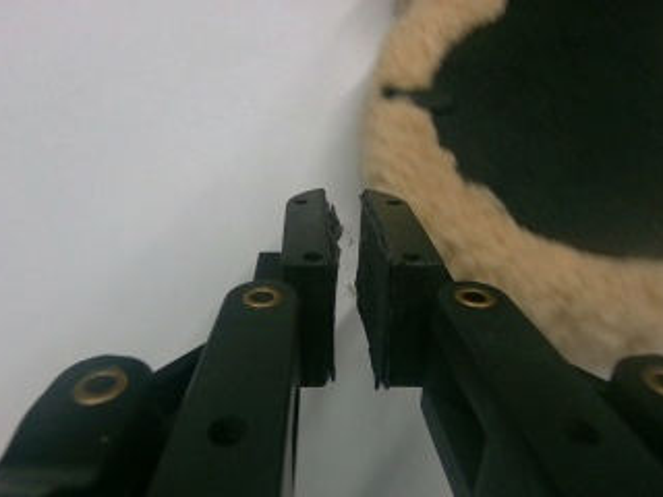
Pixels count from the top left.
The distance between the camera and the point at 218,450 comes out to 4.8 cm.
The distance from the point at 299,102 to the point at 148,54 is 7.0 cm.
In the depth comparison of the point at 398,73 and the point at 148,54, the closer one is the point at 398,73.
